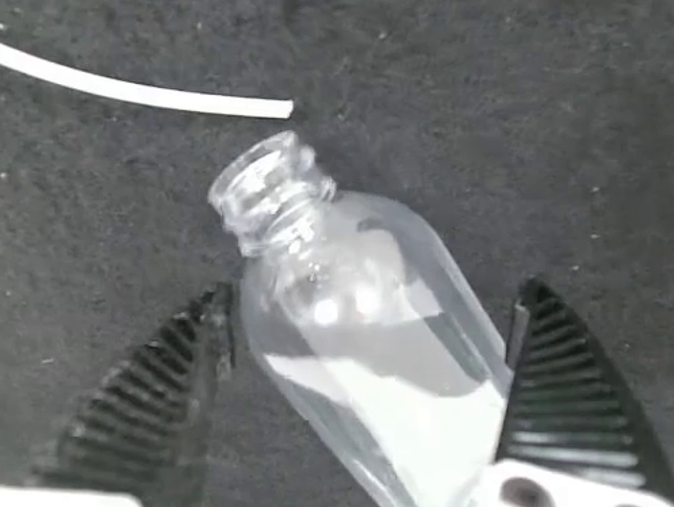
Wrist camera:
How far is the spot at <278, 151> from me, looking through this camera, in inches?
5.1 inches.
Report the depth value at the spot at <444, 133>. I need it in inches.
5.2 inches.
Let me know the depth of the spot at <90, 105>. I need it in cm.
12.5 centimetres.
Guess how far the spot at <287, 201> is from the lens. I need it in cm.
12.4 centimetres.
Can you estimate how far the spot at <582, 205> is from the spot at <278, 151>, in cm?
6.9 centimetres.
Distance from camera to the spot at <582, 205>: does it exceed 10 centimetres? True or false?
True.
